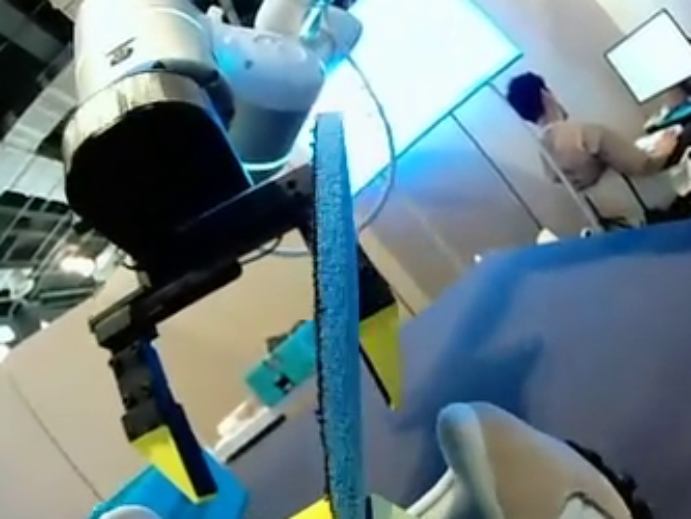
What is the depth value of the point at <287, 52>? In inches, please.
Approximately 13.3 in

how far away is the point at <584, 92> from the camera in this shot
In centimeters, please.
Approximately 210.3 cm

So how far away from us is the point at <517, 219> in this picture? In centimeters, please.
Approximately 205.5 cm

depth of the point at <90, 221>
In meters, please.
Approximately 0.158 m

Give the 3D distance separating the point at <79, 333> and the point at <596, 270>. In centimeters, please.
Approximately 271.8 cm

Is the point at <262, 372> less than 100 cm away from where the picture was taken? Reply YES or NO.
NO

